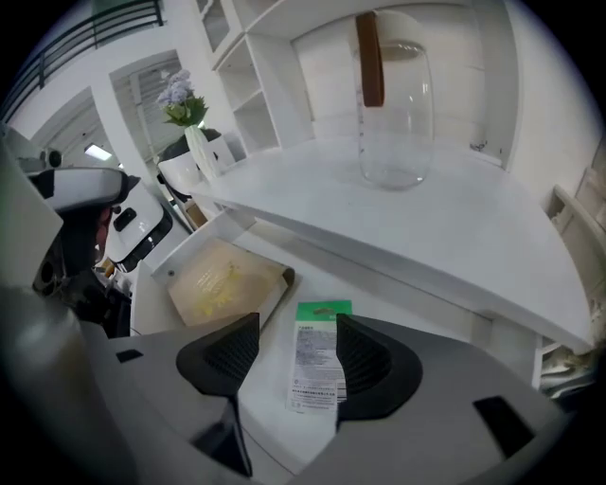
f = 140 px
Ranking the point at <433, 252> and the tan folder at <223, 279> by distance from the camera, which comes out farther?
The tan folder at <223, 279> is the farther one.
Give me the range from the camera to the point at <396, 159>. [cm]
10.3 cm from the camera.
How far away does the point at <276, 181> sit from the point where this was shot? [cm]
It's roughly 22.6 cm from the lens.
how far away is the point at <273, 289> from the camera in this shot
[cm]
18.1 cm or so.
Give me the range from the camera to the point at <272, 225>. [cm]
Looks like 35.3 cm.
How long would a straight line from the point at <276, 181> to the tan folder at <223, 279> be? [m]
Roughly 0.181 m.
